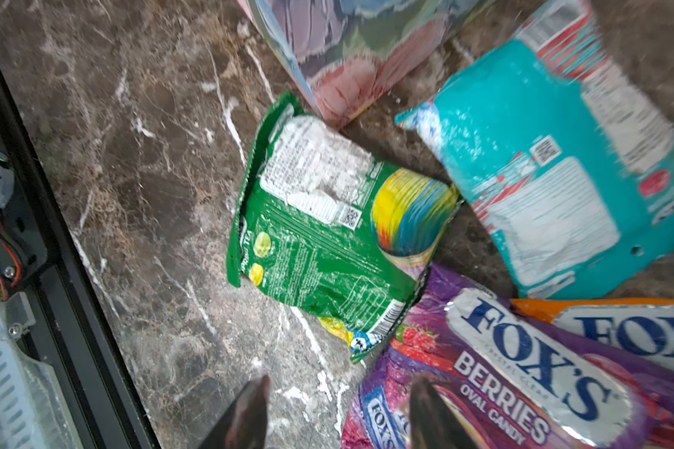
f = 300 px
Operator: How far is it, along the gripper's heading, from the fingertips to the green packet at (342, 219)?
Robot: Approx. 10.7 centimeters.
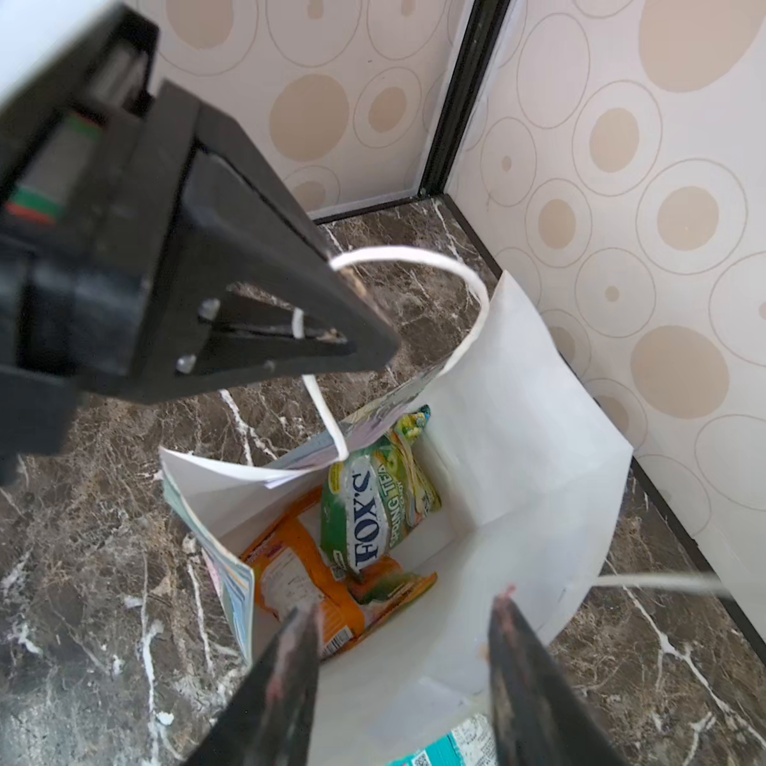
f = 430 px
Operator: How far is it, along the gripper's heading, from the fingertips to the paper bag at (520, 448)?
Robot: Approx. 16.1 centimeters.
